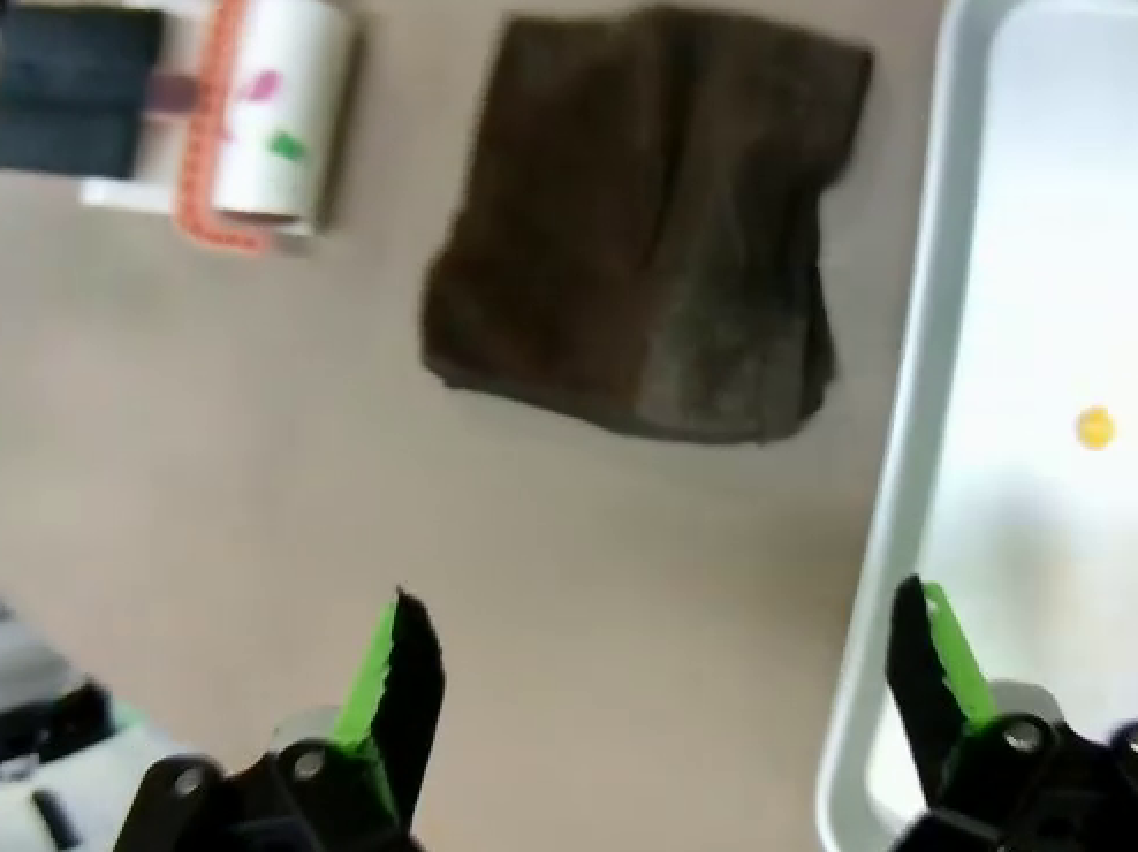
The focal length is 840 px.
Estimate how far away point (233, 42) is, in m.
0.346
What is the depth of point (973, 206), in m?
0.274
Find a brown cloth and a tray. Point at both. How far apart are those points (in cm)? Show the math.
Brown cloth: at (641, 213), depth ≈ 30.8 cm
Tray: at (1136, 180), depth ≈ 25.3 cm
Difference in the image plane ≈ 17.4 cm
Depth difference = 30.8 − 25.3 = 5.5 cm
Straight-line distance = √(difference in the image plane² + depth difference²) = √(17.4² + 5.5²) = 18.2 cm
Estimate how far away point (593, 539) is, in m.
0.334
